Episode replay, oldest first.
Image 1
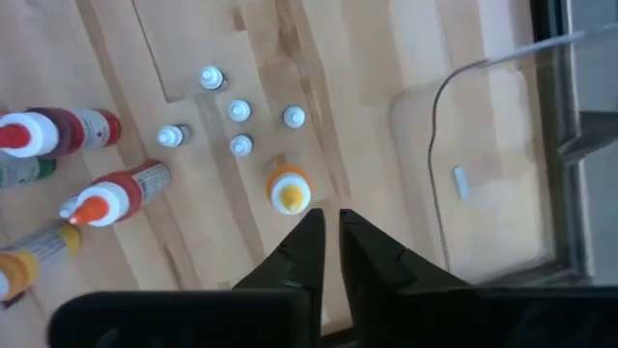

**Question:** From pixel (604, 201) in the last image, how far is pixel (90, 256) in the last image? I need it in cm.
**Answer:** around 55.4cm

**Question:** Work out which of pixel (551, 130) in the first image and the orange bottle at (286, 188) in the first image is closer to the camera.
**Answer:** the orange bottle at (286, 188) in the first image

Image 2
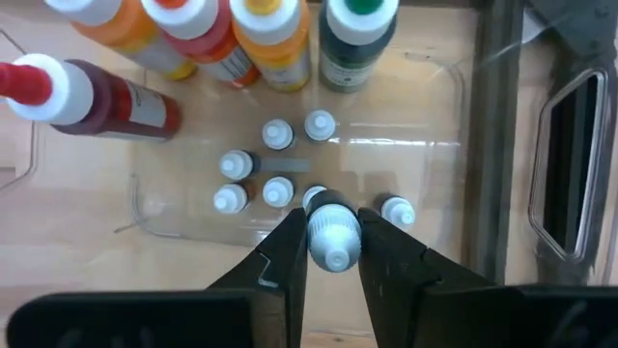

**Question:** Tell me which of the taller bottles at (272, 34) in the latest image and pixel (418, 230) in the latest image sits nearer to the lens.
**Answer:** the taller bottles at (272, 34) in the latest image

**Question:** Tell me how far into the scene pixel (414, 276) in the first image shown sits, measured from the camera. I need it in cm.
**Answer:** around 6.3cm

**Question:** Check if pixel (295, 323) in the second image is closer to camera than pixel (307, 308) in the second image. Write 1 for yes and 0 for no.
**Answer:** 1

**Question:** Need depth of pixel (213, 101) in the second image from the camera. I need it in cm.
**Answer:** around 22.1cm

